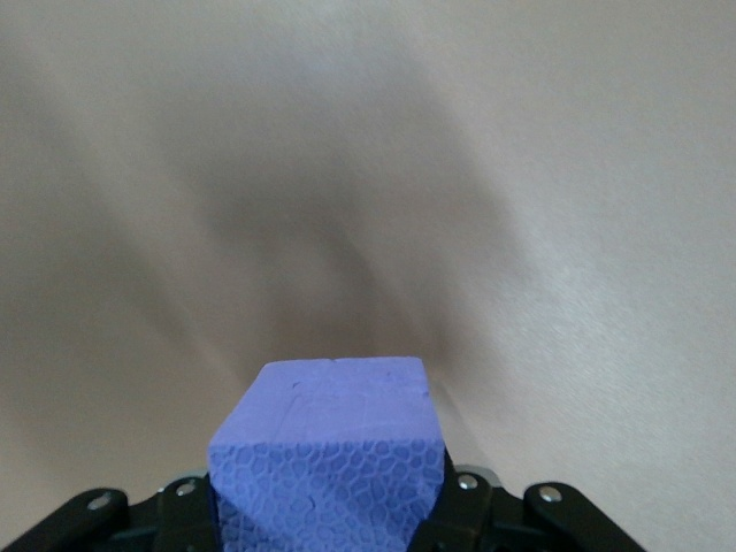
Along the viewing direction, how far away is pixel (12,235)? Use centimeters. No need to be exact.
It's roughly 22 cm from the lens.

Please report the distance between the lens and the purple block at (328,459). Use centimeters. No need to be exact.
Maybe 11 cm.

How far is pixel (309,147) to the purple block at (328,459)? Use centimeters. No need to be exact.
13 cm or so.

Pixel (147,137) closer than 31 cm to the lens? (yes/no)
Yes

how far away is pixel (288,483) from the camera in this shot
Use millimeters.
108 mm from the camera.

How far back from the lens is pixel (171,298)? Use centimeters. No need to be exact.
Looks like 21 cm.

